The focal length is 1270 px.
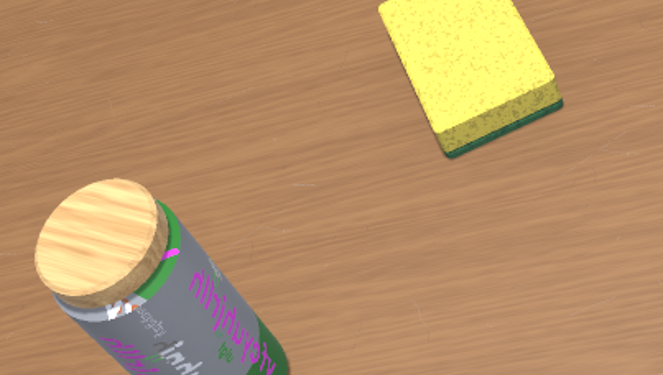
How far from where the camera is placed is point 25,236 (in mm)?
777

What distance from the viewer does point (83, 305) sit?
540 mm

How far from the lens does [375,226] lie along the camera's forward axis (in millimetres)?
690

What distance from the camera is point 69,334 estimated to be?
2.369 feet

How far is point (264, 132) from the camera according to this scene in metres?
0.76

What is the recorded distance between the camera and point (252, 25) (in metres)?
0.81

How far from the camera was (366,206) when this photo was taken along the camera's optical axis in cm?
70.0

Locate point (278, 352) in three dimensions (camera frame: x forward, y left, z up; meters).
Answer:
(0.646, 0.027, -0.083)

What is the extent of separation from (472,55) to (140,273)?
0.821 ft

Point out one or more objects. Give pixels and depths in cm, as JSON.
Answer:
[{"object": "jar", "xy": [162, 308], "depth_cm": 55.1}, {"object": "sponge", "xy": [469, 58], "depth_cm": 69.5}]

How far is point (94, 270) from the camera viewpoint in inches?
21.06

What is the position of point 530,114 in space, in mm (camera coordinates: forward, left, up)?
(688, -109, 40)
